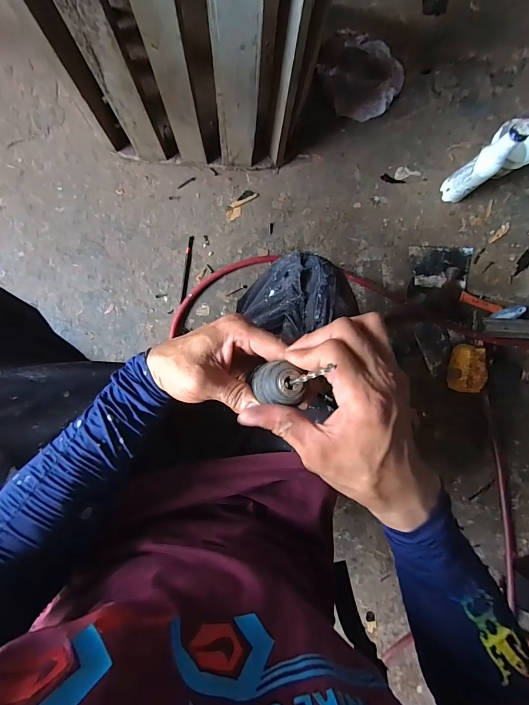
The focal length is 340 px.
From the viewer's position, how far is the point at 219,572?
28.6 cm

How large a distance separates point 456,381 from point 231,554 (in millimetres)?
592

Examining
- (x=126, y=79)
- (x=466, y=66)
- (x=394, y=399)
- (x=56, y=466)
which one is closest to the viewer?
(x=394, y=399)

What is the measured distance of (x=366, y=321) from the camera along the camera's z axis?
0.845ft

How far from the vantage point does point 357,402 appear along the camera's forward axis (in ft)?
0.72

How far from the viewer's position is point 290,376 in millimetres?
252

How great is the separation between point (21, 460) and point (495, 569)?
2.975ft

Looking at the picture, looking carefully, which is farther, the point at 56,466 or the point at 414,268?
the point at 414,268

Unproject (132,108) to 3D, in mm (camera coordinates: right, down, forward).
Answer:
(-215, -397, 556)

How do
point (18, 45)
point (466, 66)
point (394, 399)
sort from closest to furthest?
1. point (394, 399)
2. point (18, 45)
3. point (466, 66)

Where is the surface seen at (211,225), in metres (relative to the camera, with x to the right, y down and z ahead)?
(-0.113, -0.270, 0.729)

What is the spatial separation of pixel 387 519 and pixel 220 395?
154mm

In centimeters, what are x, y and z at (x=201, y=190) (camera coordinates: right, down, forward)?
(-13.3, -34.6, 72.8)

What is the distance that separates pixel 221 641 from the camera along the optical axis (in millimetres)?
235

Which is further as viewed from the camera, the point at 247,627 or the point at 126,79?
the point at 126,79

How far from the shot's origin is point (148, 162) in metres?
0.72

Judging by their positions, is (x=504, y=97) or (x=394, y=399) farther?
(x=504, y=97)

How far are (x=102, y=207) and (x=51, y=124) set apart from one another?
0.644ft

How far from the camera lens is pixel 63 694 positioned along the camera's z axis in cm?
16.2

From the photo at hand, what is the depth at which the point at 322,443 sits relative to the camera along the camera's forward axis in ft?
0.79

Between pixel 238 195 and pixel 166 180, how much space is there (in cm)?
15.5

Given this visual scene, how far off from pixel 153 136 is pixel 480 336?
2.423ft

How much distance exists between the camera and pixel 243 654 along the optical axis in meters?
0.23
